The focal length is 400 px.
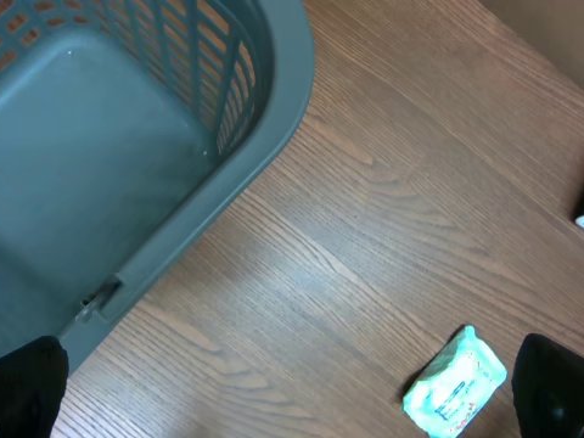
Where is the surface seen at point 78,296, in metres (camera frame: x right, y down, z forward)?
(-0.232, 0.084, 0.418)

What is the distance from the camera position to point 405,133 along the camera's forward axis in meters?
0.491

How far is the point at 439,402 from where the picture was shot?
1.480 ft

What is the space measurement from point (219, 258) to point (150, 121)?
17.4 centimetres

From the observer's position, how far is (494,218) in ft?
1.647

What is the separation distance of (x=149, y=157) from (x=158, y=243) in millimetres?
300

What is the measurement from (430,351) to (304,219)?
0.219 metres

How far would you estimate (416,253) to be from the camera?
48.4 cm

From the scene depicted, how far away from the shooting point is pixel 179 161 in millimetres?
443

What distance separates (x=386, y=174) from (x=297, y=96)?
324 mm

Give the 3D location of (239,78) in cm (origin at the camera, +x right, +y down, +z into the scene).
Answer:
(-3.5, -9.3, 26.0)

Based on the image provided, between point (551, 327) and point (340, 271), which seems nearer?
point (340, 271)

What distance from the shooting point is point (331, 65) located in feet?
1.582

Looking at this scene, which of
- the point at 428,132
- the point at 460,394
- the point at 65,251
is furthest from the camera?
the point at 428,132

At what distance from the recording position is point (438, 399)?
45.1cm

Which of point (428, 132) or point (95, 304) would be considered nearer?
point (95, 304)

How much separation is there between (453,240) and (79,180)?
44.3cm

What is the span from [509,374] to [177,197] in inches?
17.90

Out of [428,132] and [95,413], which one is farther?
[428,132]

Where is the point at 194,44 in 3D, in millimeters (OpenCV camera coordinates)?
(-70, -124, 277)

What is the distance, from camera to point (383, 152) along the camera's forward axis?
48.6cm

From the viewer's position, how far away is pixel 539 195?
1.684ft

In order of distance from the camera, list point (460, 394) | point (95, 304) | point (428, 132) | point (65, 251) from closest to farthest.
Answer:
1. point (95, 304)
2. point (65, 251)
3. point (460, 394)
4. point (428, 132)
